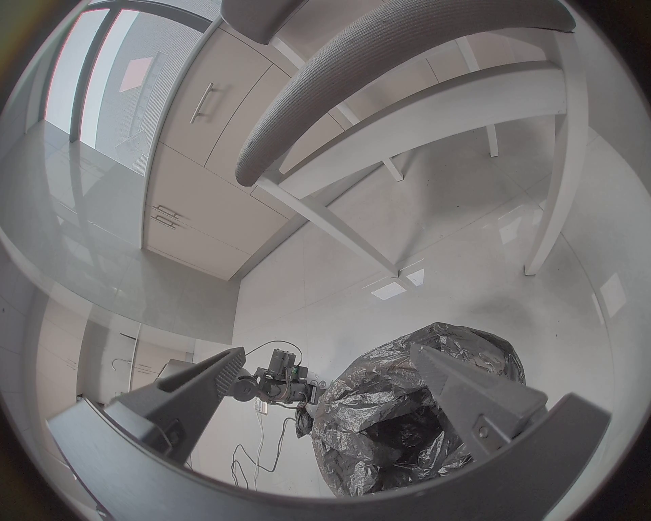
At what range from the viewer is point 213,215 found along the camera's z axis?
0.75 m

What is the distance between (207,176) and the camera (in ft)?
1.94

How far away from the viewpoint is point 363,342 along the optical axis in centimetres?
45.7

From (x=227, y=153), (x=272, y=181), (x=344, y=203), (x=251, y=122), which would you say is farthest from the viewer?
(x=344, y=203)

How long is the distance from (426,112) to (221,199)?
0.82 meters

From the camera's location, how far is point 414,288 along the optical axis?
1.371ft

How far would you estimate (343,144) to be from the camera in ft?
0.50

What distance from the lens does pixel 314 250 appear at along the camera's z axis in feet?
2.62

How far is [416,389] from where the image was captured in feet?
0.48

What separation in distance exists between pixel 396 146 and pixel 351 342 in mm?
491

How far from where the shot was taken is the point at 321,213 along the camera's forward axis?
0.920ft

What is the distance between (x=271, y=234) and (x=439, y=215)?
78.1 cm

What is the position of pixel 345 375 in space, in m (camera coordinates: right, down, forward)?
(0.024, 0.145, 0.197)

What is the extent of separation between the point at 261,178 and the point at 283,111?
4.87 inches

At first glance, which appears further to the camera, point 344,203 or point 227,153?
point 344,203

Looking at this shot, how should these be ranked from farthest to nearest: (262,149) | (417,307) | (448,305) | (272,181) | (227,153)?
1. (227,153)
2. (417,307)
3. (448,305)
4. (272,181)
5. (262,149)

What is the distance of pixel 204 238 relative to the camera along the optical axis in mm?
864

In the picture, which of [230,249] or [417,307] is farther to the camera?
[230,249]

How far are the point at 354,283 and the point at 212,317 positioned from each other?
40.82 inches

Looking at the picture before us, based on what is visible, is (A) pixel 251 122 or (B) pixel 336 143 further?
(A) pixel 251 122

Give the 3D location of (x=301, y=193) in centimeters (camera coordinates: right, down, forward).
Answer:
(-3.4, -9.5, 23.6)

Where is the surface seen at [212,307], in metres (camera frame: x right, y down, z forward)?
(-0.790, 0.325, 1.064)

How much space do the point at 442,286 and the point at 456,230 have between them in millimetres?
152
